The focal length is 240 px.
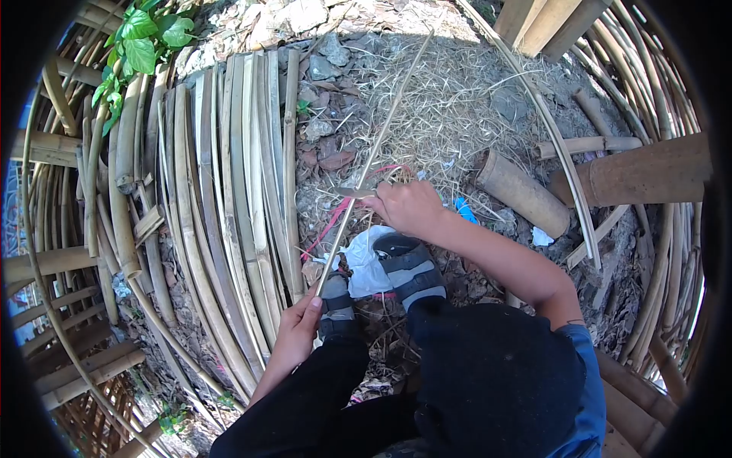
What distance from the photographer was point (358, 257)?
500 mm

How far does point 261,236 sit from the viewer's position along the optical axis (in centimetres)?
48.2

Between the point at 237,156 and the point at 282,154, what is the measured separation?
105mm

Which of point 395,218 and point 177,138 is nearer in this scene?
point 395,218

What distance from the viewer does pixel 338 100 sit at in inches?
20.06

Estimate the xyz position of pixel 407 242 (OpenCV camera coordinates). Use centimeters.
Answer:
(9.5, 1.6, 49.0)

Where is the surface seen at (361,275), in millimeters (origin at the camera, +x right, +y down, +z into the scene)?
(-3, 85, 490)

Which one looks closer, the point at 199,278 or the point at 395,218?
the point at 395,218

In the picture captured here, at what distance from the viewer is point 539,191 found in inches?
15.54

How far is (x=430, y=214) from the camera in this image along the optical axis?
13.47 inches

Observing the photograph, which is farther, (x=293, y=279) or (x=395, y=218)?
(x=293, y=279)

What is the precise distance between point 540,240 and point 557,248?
7.8cm

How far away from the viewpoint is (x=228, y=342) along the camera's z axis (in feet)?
1.59

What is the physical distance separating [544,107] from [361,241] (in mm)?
521

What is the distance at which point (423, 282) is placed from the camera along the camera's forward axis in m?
0.44

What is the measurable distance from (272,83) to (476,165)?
527 millimetres

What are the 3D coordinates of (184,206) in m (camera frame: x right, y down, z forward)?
(-0.437, -0.069, 0.453)

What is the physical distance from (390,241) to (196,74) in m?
0.83

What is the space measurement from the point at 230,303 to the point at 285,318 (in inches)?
9.96

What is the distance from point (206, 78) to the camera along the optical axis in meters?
0.42

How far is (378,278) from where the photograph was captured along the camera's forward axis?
0.51 m
